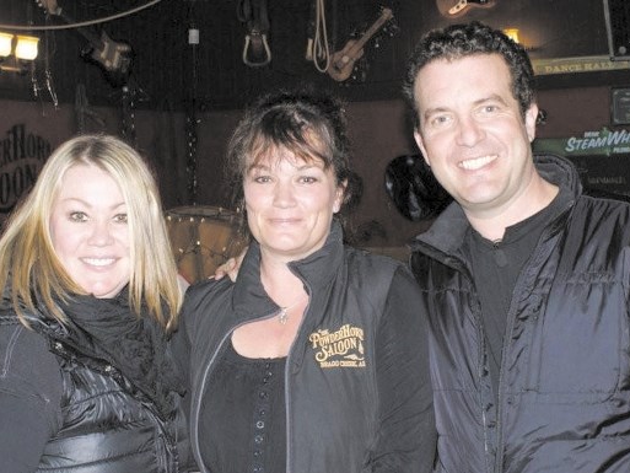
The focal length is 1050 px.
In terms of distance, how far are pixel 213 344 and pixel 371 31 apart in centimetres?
759

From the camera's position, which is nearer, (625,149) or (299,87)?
(299,87)

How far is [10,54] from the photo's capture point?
8.59 meters

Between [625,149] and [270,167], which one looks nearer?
[270,167]

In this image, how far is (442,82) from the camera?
2.32 m

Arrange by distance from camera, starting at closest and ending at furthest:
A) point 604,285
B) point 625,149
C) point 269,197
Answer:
point 604,285 < point 269,197 < point 625,149

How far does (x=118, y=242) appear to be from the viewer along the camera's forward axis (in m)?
2.32

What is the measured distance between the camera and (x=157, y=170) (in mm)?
10520

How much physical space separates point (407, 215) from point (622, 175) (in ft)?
6.51

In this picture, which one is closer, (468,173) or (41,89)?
(468,173)

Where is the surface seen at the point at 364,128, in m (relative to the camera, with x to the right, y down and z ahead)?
(0.47, -1.03, 10.05)

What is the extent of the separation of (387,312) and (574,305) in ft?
1.54

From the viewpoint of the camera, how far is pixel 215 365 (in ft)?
8.04

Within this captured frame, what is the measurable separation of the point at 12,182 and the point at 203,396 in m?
6.81

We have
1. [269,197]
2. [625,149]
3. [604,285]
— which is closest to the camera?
[604,285]

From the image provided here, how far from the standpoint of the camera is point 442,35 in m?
2.36

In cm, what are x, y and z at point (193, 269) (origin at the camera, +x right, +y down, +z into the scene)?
(-85, 23, 740)

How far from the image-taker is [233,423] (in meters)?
2.37

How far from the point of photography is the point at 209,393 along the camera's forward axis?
95.4 inches

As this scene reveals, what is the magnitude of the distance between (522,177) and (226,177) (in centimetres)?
82

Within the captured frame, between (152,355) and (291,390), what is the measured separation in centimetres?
33

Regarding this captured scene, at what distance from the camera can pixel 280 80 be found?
1054 cm

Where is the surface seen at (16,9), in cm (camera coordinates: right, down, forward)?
(-244, -186, 866)
